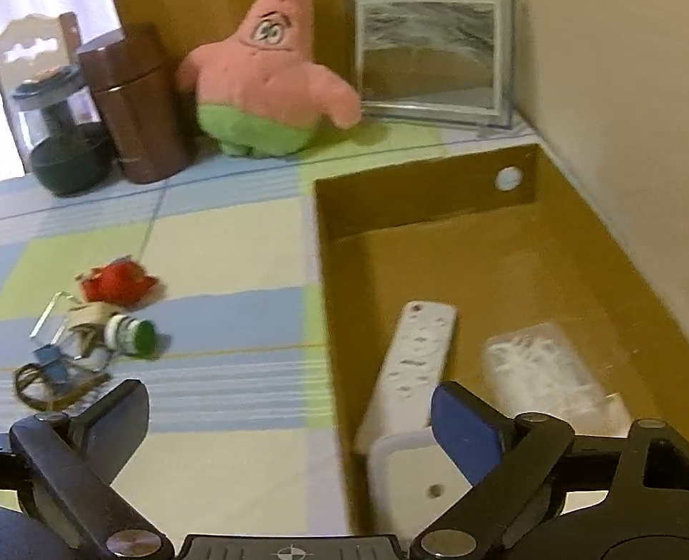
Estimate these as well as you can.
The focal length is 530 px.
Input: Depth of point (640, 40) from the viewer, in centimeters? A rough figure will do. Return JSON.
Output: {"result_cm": 35}
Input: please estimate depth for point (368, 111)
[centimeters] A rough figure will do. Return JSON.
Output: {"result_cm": 67}
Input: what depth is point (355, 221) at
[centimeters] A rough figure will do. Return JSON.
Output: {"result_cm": 49}
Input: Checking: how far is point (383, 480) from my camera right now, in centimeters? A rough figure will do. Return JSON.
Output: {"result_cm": 26}
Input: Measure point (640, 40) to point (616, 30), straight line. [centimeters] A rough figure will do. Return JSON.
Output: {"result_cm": 4}
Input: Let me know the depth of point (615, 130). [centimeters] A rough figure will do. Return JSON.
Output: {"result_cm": 43}
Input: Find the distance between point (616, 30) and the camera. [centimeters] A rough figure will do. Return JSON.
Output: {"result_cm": 37}
